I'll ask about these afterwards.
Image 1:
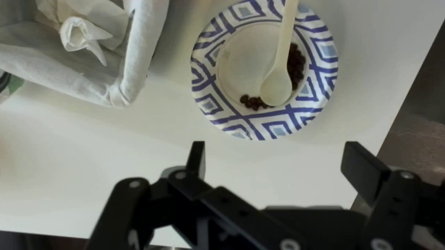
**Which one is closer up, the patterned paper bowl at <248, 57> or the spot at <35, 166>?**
The patterned paper bowl at <248, 57>

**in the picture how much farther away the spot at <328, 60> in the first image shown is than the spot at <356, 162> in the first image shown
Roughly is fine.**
~106 mm

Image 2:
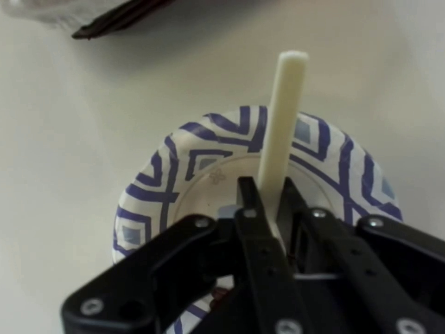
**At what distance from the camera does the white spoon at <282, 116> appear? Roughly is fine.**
~144 mm

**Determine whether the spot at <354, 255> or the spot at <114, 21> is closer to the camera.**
The spot at <354, 255>

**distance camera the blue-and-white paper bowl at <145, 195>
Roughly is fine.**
~173 mm

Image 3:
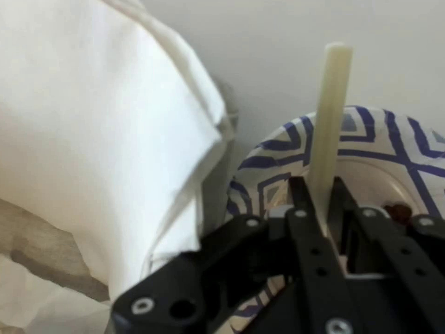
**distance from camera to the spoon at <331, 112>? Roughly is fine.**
~139 mm

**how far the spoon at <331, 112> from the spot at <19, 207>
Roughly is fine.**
~164 mm

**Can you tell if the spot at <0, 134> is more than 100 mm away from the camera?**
Yes

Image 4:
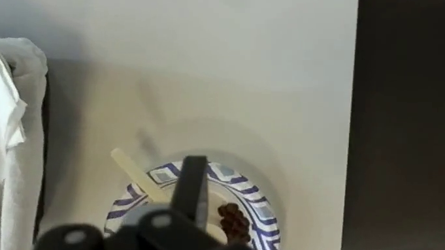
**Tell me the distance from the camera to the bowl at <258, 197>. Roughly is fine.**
~409 mm

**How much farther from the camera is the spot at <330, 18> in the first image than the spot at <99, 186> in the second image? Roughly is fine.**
53 mm

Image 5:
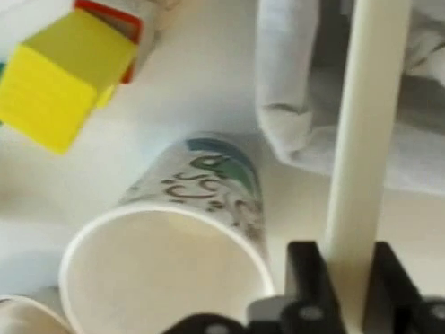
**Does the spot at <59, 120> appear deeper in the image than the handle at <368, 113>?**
Yes

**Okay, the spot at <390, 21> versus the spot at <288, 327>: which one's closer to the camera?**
The spot at <288, 327>

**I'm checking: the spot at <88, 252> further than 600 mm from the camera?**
No

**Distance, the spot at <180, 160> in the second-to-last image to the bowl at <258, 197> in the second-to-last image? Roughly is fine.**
~79 mm

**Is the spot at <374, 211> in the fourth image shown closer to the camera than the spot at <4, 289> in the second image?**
No

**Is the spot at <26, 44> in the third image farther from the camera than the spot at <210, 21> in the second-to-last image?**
No

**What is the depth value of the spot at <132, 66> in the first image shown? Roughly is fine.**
~205 mm

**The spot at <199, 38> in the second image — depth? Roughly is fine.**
~205 mm

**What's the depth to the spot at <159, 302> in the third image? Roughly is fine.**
~86 mm

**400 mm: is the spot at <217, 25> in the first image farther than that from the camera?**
No

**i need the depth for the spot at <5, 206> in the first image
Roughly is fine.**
~421 mm

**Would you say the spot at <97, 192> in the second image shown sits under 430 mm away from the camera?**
Yes

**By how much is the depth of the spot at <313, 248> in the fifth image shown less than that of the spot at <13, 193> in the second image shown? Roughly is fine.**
50 mm

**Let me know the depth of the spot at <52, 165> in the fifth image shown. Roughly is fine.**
~381 mm

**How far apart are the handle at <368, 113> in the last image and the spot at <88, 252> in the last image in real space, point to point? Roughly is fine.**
~154 mm

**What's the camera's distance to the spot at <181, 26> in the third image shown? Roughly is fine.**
~217 mm

